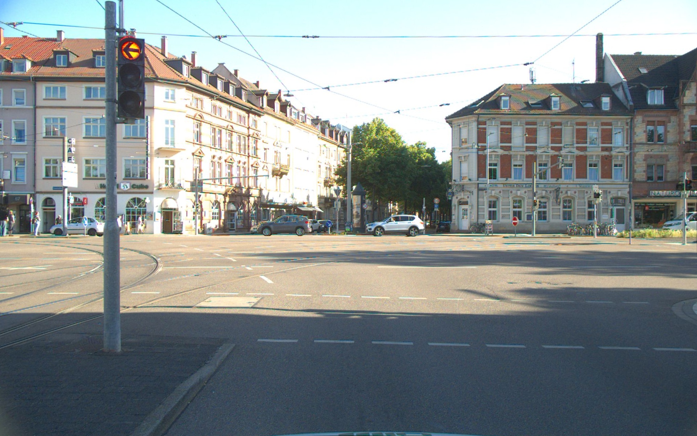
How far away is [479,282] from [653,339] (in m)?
5.89

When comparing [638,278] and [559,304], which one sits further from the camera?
[638,278]

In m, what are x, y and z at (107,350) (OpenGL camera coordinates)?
(-2.52, -1.32, -6.17)

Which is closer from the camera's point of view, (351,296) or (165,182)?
(351,296)

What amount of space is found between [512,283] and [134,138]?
51265 millimetres

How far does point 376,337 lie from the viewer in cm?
738

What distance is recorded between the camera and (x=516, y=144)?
57.9m

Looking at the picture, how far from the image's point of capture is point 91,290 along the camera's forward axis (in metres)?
11.1

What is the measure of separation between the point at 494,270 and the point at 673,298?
5.17 metres

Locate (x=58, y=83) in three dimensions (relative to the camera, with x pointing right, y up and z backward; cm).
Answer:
(-2820, 1242, -5722)

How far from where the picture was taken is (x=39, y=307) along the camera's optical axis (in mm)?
9039

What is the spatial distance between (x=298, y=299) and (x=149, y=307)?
2482 millimetres

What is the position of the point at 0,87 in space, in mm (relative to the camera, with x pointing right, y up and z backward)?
(-33811, 12120, -57225)

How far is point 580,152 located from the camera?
5781 cm

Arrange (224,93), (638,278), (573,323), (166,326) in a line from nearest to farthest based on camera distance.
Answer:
(166,326), (573,323), (638,278), (224,93)

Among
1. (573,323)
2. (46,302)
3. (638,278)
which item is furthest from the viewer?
(638,278)

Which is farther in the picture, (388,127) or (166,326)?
(388,127)

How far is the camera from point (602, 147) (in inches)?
2278

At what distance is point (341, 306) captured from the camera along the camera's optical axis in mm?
9588

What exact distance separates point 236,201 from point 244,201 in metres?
2.79

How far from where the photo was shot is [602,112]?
57479mm

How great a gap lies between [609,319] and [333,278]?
643 centimetres

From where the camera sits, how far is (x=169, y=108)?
58.0 m
